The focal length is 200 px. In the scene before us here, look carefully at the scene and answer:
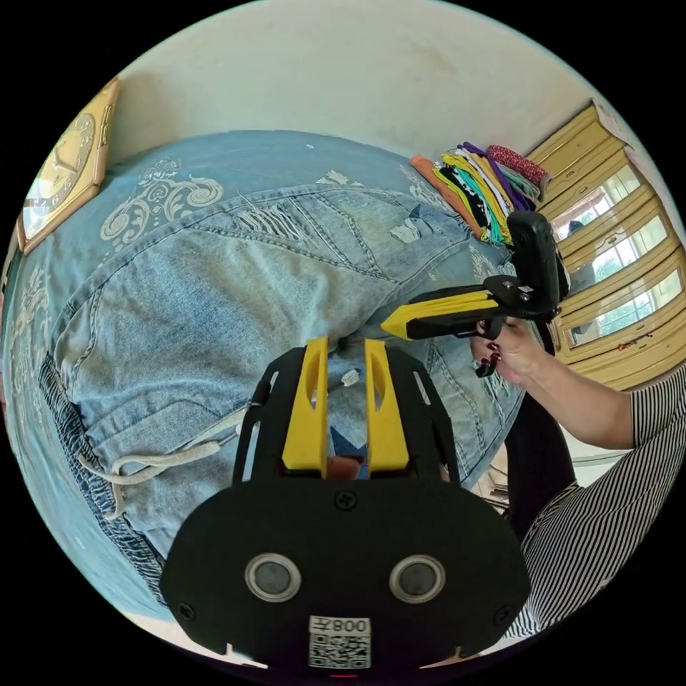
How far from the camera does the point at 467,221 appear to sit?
55.3cm

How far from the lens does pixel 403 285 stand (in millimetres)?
310

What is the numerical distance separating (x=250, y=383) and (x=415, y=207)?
0.56m

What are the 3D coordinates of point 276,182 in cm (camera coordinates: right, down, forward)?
(-13.2, -31.8, 28.9)

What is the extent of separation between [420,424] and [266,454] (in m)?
0.06

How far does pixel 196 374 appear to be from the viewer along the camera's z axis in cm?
15.9

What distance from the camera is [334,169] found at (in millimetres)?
372

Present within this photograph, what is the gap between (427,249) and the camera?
39.1 cm

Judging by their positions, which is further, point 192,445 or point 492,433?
point 492,433

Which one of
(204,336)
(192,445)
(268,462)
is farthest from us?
(204,336)

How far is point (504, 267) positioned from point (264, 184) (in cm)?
76.1

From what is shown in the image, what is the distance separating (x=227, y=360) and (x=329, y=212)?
0.986ft

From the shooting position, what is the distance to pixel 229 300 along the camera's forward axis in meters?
0.20

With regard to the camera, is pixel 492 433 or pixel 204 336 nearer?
pixel 204 336

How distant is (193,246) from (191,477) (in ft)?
0.88

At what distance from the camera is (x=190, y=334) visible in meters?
0.17

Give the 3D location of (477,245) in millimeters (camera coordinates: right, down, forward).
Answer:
(456, -361, 552)

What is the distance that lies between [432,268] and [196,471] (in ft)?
1.61

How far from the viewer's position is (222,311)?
0.629 ft

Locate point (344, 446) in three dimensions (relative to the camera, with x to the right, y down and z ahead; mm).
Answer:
(-1, 102, 198)

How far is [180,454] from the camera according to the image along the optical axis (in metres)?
0.13

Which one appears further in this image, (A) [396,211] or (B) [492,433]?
(A) [396,211]

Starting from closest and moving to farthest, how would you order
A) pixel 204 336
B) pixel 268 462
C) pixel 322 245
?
1. pixel 268 462
2. pixel 204 336
3. pixel 322 245
